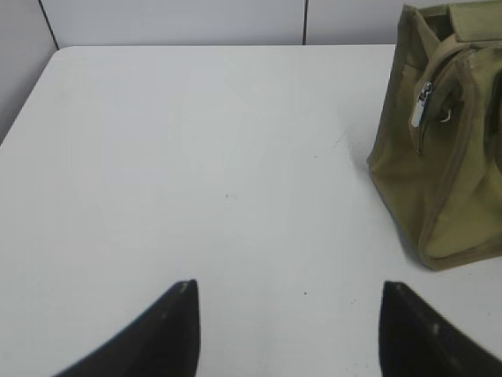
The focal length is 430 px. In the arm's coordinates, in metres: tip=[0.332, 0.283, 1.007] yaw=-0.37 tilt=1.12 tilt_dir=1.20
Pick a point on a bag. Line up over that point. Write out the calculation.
Bag: pixel (480, 140)
Where the gripper would land: below the image
Gap right in the image ≈ 0.144 m
Gap up in the image ≈ 0.191 m
Image right, in the arm's axes = (cos(yaw), sin(yaw)) = (cos(-0.37), sin(-0.37)) = (0.932, -0.362)
Image up, in the arm's axes = (-sin(yaw), cos(yaw)) = (0.362, 0.932)
Move = gap right · image right + gap up · image up = 0.144 · (0.932, -0.362) + 0.191 · (0.362, 0.932) = (0.203, 0.126) m
Target = tip + move = (0.332, 0.283) + (0.203, 0.126) = (0.535, 0.409) m
Length of the move = √(0.203² + 0.126²) = 0.239 m
Lined up already (within 0.02 m)? 0.239 ≥ 0.02, so no
